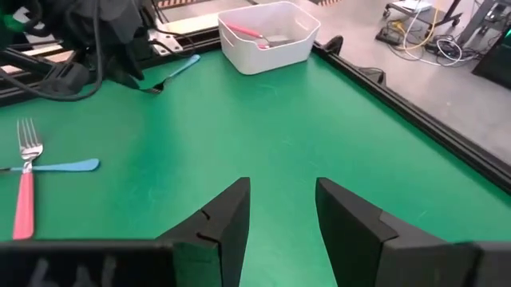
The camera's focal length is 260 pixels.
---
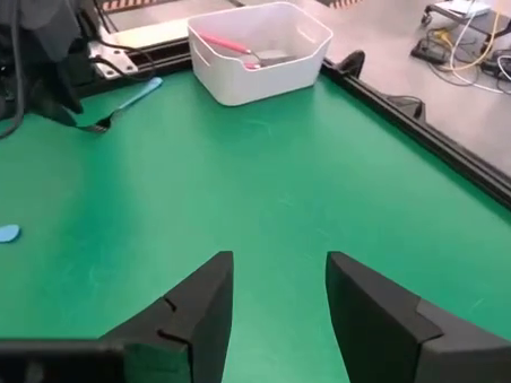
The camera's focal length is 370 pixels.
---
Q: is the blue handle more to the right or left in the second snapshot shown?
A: left
